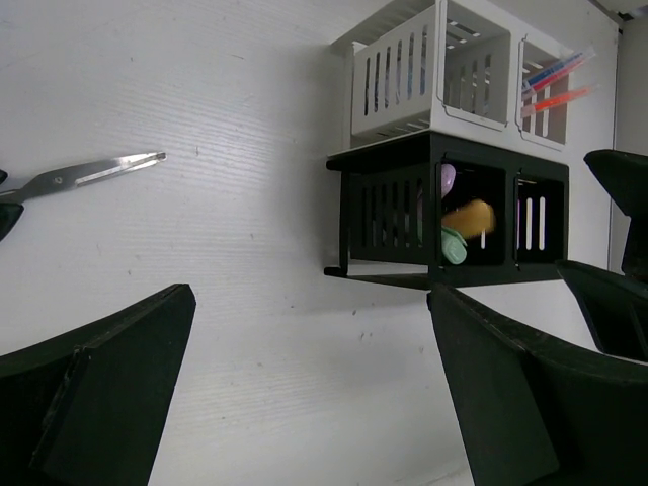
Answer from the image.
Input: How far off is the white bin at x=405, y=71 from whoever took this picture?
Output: 0.298 m
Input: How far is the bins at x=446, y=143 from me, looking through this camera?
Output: 0.274 m
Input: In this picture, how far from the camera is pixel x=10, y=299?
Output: 0.246 m
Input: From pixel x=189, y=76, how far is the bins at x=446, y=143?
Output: 0.199 m
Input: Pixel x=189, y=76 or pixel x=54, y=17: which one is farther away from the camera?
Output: pixel x=189, y=76
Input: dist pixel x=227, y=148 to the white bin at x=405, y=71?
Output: 0.151 m
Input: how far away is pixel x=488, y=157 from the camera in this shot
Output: 0.299 m
